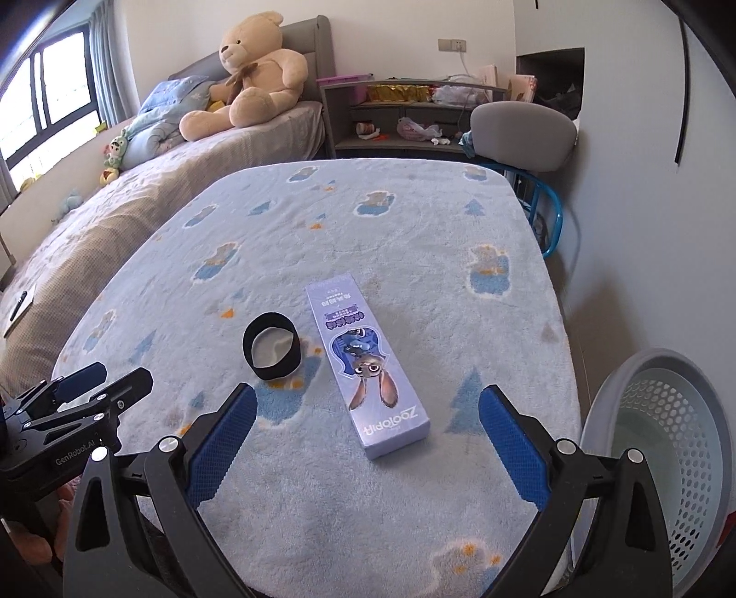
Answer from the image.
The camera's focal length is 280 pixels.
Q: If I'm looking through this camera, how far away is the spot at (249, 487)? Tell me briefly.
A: 15.5 centimetres from the camera.
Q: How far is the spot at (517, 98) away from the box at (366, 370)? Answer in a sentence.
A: The distance is about 171.0 centimetres.
